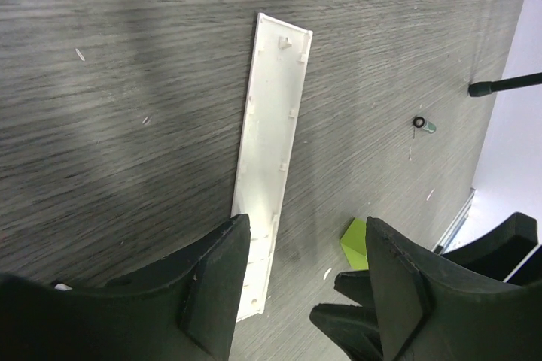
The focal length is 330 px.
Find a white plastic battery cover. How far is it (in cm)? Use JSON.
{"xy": [281, 40], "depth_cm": 14.0}
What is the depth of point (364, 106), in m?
0.216
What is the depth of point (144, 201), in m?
0.114
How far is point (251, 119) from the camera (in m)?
0.141
